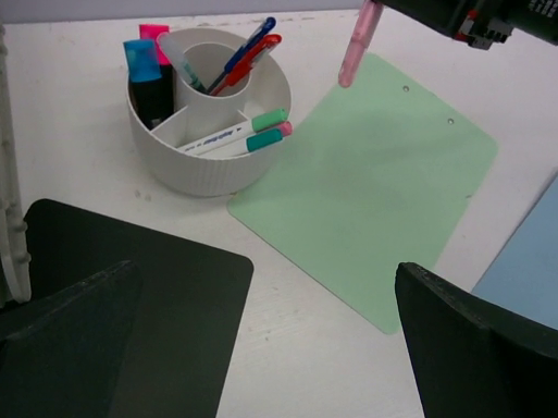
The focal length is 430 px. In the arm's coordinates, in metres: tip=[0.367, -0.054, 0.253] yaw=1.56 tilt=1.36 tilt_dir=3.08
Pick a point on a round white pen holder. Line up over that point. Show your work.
Round white pen holder: pixel (201, 114)
Spot straight below the gripper: (211, 371)
Gap right in the picture ≈ -0.031 m
Gap up in the picture ≈ 0.194 m
Picture right, in the arm's axes = (cos(yaw), sin(yaw)) = (cos(1.56), sin(1.56)) = (0.011, 1.000)
Picture up, in the arm's axes = (-sin(yaw), cos(yaw)) = (-1.000, 0.011)
Move = gap right * picture right + gap up * picture up = -0.031 * (0.011, 1.000) + 0.194 * (-1.000, 0.011) = (-0.194, -0.029) m
Target = tip + move = (0.367, -0.054) + (-0.194, -0.029) = (0.173, -0.083) m
Distance to move = sqrt((-0.194)^2 + (-0.029)^2) = 0.196 m
Lined up already (within 0.02 m)? 0.196 >= 0.02, so no
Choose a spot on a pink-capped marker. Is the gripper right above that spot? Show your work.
Pink-capped marker: pixel (371, 11)
Spot straight below the gripper: (211, 371)
Gap right in the picture ≈ 0.090 m
Gap up in the picture ≈ 0.247 m
Picture right, in the arm's axes = (cos(yaw), sin(yaw)) = (cos(1.56), sin(1.56)) = (0.011, 1.000)
Picture up, in the arm's axes = (-sin(yaw), cos(yaw)) = (-1.000, 0.011)
Move = gap right * picture right + gap up * picture up = 0.090 * (0.011, 1.000) + 0.247 * (-1.000, 0.011) = (-0.246, 0.093) m
Target = tip + move = (0.367, -0.054) + (-0.246, 0.093) = (0.121, 0.039) m
Distance to move = sqrt((-0.246)^2 + 0.093^2) = 0.263 m
Lined up (within 0.02 m)? 0.263 >= 0.02, so no
